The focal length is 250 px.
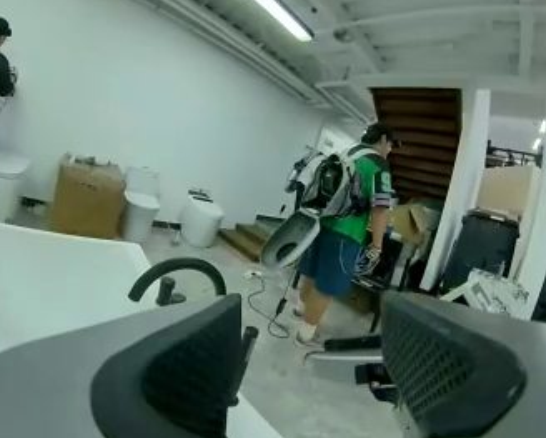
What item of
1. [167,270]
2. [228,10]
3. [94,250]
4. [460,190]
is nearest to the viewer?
[167,270]

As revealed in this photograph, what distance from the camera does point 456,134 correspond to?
8.982 feet

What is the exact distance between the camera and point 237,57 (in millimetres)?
3089

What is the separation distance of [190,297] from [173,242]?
1.156 metres

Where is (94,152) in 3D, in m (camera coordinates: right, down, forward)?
(-1.973, -0.653, 2.438)

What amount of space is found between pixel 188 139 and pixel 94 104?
119.7 centimetres

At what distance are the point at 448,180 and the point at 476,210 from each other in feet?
5.313

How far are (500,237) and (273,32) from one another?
3.605 metres

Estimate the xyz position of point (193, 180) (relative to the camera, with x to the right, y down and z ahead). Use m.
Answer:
(-1.073, -0.497, 3.334)

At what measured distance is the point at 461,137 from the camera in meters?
2.136

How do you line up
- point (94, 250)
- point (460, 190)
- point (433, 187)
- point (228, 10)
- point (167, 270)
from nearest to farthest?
point (167, 270) < point (94, 250) < point (460, 190) < point (228, 10) < point (433, 187)

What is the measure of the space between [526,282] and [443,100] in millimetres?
2395

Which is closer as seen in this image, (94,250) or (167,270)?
(167,270)

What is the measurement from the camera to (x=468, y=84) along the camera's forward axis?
75.66 inches

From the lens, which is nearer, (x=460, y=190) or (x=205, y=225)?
(x=460, y=190)

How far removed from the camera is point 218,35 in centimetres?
264.7

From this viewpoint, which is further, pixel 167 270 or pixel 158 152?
pixel 158 152

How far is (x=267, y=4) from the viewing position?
1765 millimetres

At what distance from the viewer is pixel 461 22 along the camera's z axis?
55.42 inches

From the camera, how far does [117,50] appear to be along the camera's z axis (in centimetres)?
218.5

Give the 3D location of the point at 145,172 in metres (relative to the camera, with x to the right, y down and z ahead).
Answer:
(-1.438, -0.486, 2.686)

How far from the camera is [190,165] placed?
3241 mm

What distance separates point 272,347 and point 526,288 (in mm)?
2051
